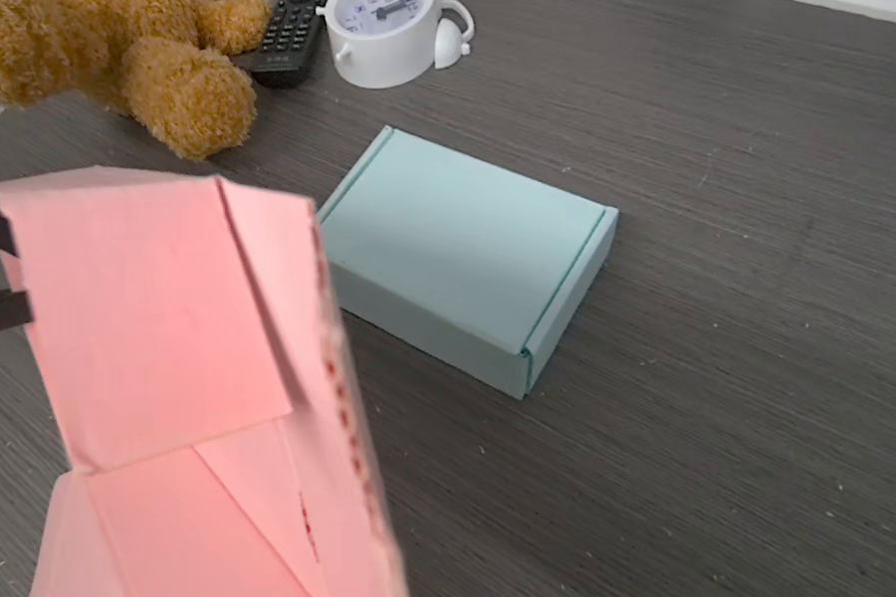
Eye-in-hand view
(1) Which way could the white alarm clock slide in the image and risk hitting the brown teddy bear, left or right?
Solution: left
(2) In image terms, which way, right or left, should the gripper shift to go from the black remote over to the brown teddy bear?
Solution: left
(3) Measured horizontally, which side edge of the photo is a longer distance from the black remote: right or left?
Solution: right
